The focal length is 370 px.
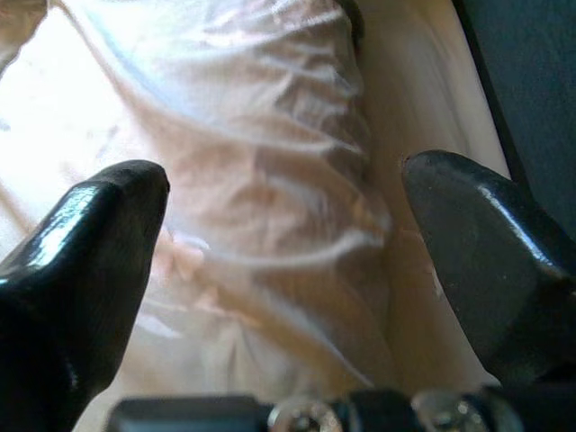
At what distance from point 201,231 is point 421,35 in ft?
1.42

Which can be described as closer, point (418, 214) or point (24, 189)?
point (418, 214)

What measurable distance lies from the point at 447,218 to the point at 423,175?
0.047ft

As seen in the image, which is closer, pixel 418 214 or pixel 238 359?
pixel 418 214

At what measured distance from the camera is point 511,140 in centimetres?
34.9

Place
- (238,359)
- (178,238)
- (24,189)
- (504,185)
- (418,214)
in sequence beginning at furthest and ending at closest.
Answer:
1. (24,189)
2. (178,238)
3. (238,359)
4. (418,214)
5. (504,185)

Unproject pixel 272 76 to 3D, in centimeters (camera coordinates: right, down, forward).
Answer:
(-1.1, -9.2, 25.2)

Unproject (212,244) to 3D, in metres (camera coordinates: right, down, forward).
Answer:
(-0.036, 0.017, 0.175)

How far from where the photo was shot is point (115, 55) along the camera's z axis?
0.31 m

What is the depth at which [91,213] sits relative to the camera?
0.06 m

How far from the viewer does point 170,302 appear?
0.524 ft

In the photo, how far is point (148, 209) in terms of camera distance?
0.280 feet

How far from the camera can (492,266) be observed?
0.07 metres

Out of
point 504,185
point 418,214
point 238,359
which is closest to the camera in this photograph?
point 504,185

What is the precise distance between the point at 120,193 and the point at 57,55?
0.36 m

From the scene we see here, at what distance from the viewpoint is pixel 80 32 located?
1.166ft

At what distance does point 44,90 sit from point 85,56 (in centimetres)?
4.7

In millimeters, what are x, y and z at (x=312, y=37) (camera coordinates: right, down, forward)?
(19, -132, 278)

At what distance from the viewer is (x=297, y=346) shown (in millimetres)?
153

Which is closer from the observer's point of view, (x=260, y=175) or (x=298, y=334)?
(x=298, y=334)

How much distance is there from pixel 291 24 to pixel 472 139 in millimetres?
225

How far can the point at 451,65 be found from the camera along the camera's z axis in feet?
1.43

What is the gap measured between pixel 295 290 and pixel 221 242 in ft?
0.14
